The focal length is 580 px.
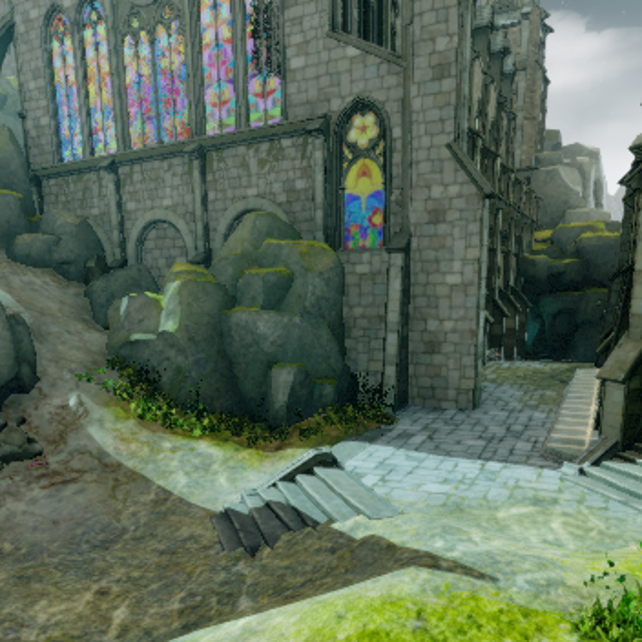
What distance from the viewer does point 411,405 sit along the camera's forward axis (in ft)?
74.5

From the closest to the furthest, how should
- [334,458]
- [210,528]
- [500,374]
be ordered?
[210,528]
[334,458]
[500,374]

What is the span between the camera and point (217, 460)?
57.4 feet

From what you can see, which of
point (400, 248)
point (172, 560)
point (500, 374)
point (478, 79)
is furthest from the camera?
point (478, 79)

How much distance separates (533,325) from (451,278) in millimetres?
37262

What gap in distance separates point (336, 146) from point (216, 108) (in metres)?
25.1

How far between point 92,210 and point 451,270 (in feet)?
57.8

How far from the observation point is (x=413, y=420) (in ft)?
66.5

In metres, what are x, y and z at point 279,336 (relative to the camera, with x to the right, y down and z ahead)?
(-1.48, 0.66, 20.42)

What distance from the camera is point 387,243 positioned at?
22.8 meters

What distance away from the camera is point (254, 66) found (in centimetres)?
4497

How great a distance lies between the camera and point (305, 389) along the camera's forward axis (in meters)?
19.9

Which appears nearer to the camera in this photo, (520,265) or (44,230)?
(44,230)

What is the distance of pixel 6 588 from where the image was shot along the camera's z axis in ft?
33.7

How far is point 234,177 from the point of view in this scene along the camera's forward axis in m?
25.4

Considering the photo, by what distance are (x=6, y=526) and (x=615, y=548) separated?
1386 cm

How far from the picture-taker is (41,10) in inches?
1166

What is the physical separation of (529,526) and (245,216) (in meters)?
16.4

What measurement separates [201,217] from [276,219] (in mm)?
4244

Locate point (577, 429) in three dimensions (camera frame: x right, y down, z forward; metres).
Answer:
(7.50, 3.32, 17.48)

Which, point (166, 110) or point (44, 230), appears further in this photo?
point (166, 110)

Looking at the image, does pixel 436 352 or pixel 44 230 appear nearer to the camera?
pixel 436 352

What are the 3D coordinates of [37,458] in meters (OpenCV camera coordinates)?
(-8.47, 4.12, 16.38)
